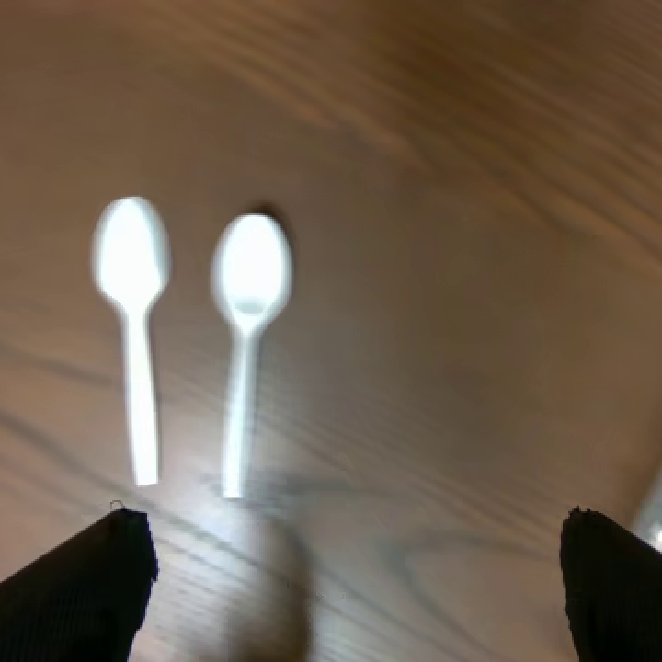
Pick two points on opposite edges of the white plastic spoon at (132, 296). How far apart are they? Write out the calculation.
Physical size: about 16.3 cm
Endpoints: (132, 197), (132, 471)
Size in the image = 471 - 197 = 274 px
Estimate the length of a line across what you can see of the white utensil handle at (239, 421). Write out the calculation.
Physical size: about 10.1 cm
Endpoints: (233, 498), (246, 334)
Size in the image = sqrt((246 - 233)^2 + (498 - 334)^2) = 165 px
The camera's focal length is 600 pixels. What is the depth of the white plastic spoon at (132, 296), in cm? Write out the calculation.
Depth = focal length * physical size / size in the image = 600 * 16.3 / 274 = 35.7 cm
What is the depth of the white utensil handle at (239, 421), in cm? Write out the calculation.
Depth = focal length * physical size / size in the image = 600 * 10.1 / 165 = 36.7 cm
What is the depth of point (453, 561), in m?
0.37
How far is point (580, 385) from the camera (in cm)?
35.8
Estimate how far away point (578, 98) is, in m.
0.34
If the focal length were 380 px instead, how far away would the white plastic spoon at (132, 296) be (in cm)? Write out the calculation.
Depth = focal length * physical size / size in the image = 380 * 16.3 / 274 = 22.6 cm
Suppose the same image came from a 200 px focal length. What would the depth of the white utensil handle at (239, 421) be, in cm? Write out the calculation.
Depth = focal length * physical size / size in the image = 200 * 10.1 / 165 = 12.2 cm
